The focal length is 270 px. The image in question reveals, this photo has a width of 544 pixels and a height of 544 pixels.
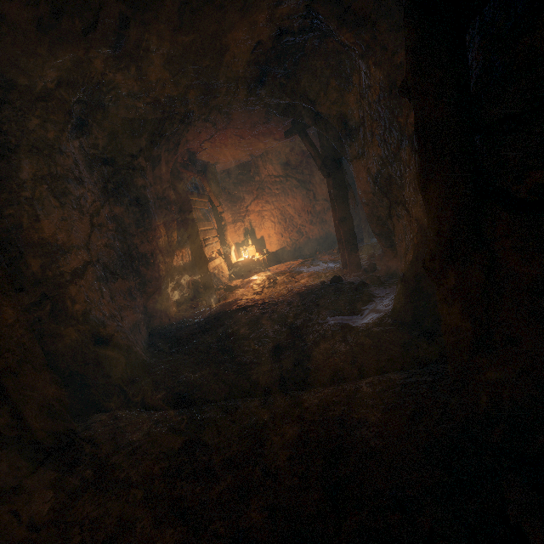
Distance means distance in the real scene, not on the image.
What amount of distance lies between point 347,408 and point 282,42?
5.23 metres

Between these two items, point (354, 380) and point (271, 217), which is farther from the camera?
point (271, 217)

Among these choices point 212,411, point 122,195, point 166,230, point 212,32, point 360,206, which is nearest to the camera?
point 212,411

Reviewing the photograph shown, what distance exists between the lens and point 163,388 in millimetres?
3799

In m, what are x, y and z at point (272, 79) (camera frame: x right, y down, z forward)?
(0.01, -3.67, 5.19)

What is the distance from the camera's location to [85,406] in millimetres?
3723

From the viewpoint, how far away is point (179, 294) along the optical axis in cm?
820

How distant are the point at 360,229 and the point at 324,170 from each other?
6069 millimetres

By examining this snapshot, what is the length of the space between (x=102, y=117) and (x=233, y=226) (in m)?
7.69

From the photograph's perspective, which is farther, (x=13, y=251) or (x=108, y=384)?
(x=108, y=384)

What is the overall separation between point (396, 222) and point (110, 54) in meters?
5.06

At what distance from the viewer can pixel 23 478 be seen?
2496mm

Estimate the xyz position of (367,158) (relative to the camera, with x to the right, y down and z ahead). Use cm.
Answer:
(176, -209, 500)

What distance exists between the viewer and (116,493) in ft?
7.32

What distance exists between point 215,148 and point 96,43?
17.6ft

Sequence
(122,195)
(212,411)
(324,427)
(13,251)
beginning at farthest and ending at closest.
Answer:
(122,195), (13,251), (212,411), (324,427)

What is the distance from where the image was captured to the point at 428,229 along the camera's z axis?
2195 millimetres

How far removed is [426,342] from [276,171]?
32.1ft

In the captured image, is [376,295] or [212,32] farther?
[376,295]

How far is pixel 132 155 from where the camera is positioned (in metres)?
5.79

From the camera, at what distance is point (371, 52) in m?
3.56

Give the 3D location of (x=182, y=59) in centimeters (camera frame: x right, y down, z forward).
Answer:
(-135, -321, 410)

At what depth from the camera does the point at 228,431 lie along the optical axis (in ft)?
8.87
